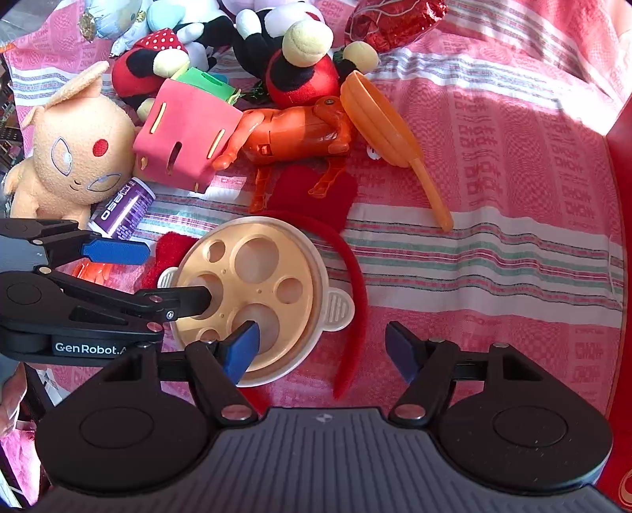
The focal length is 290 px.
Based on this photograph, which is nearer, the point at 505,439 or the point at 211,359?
the point at 505,439

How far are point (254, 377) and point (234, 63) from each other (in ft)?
1.320

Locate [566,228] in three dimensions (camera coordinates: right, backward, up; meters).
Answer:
(0.203, -0.187, 0.023)

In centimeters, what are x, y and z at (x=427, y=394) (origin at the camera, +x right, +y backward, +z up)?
(2.5, -6.4, -3.4)

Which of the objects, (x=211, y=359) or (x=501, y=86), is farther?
(x=501, y=86)

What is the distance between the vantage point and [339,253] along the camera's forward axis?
20.2 cm

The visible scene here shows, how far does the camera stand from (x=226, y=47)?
0.354 meters

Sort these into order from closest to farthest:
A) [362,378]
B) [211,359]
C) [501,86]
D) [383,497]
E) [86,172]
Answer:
[383,497], [211,359], [362,378], [86,172], [501,86]

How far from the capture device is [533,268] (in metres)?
0.181

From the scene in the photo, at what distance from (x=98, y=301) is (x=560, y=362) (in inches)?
11.10

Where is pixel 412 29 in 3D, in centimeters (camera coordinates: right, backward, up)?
(9.2, -23.2, 23.7)

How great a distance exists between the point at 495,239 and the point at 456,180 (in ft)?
0.203

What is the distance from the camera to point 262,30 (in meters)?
0.224

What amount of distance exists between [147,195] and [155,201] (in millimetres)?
21

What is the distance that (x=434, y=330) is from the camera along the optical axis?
0.179m

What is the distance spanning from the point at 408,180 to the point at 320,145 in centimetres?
7.7

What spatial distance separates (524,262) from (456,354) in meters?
0.145

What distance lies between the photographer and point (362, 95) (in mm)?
175

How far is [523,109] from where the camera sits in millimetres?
244

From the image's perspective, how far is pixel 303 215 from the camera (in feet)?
0.689

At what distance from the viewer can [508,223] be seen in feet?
0.648

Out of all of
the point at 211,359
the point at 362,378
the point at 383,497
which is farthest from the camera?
the point at 362,378

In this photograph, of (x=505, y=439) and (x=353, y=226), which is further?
(x=353, y=226)
